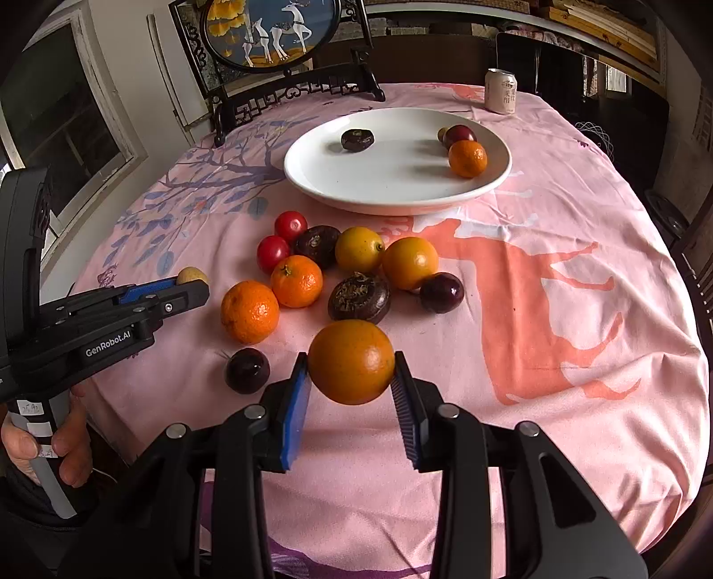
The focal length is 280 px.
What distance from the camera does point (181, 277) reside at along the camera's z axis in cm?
17.3

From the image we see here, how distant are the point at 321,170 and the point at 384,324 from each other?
21.0 centimetres

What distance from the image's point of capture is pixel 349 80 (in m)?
0.502

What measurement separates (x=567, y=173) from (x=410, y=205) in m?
0.251

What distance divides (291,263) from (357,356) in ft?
0.351

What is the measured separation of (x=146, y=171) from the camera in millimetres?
984

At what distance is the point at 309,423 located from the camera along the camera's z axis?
147 millimetres

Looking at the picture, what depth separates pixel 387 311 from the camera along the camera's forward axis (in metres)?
0.186

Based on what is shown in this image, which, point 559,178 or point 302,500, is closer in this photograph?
point 302,500

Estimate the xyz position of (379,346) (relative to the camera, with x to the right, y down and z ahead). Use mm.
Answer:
(10, 21, 104)

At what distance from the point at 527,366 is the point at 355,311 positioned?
11.6cm

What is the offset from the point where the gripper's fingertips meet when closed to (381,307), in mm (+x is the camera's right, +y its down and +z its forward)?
(17, -26, 39)

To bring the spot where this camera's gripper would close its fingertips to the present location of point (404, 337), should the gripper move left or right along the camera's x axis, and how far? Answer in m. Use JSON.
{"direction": "right", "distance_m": 0.032}

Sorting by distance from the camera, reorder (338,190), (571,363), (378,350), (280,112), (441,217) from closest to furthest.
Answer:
(378,350)
(571,363)
(441,217)
(338,190)
(280,112)

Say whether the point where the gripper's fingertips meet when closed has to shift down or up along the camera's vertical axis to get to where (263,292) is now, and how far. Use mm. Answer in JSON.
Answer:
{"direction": "up", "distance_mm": 35}

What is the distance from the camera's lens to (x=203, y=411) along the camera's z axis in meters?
0.156

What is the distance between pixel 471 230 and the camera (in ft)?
0.712

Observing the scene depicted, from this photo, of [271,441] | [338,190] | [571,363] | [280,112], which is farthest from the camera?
[280,112]

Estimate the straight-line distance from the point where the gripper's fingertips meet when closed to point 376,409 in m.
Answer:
0.038

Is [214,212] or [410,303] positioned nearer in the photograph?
[410,303]

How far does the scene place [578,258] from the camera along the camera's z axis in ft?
0.580

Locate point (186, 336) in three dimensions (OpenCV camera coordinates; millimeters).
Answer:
(-140, 38, 199)

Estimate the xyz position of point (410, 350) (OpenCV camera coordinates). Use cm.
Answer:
(3.6, 3.7, 16.7)

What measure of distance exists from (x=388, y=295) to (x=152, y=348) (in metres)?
0.211

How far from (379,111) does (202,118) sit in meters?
1.440

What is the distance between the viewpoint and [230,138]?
513mm
